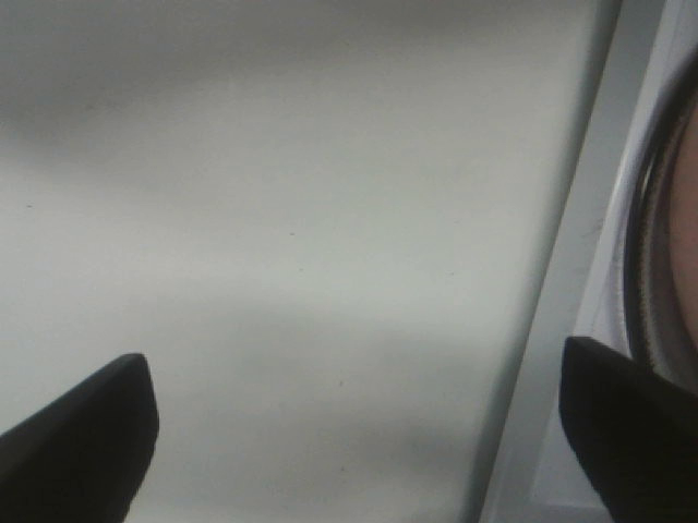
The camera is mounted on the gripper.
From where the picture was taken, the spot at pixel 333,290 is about 24.1 cm away.
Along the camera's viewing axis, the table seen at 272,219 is 23.4 cm out.
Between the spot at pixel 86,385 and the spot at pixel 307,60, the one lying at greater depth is the spot at pixel 307,60.
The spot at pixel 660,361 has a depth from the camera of 21.9 cm.
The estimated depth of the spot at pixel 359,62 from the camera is 23.8 cm.
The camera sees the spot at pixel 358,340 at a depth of 24.5 cm.
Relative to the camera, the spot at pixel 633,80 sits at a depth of 23.6 cm.
